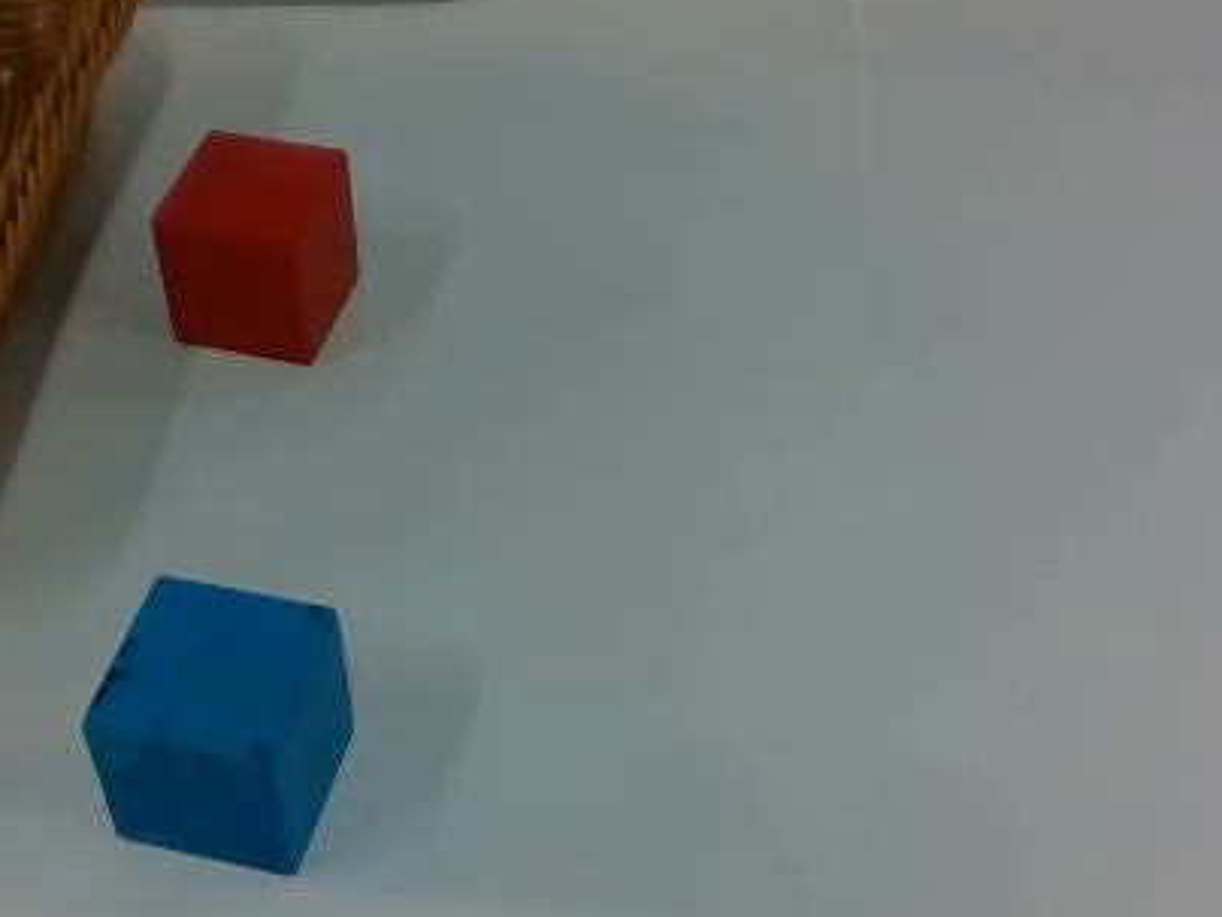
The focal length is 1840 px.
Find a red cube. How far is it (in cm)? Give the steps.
Pixel: (255, 216)
Opposite edges: (239, 350), (271, 141)
Apparent span = sqrt((271 - 239)^2 + (350 - 141)^2) = 211 px
True span ≈ 6.5 cm
Depth = focal length * true span / apparent span = 1840 * 6.5 / 211 = 56.7 cm
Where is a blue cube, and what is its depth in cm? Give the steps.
Pixel: (222, 715)
Opposite edges: (191, 850), (248, 593)
Apparent span = sqrt((248 - 191)^2 + (850 - 593)^2) = 263 px
True span ≈ 6.6 cm
Depth = focal length * true span / apparent span = 1840 * 6.6 / 263 = 46.2 cm
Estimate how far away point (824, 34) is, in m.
0.675
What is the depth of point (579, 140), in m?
0.646
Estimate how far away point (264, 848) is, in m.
0.452
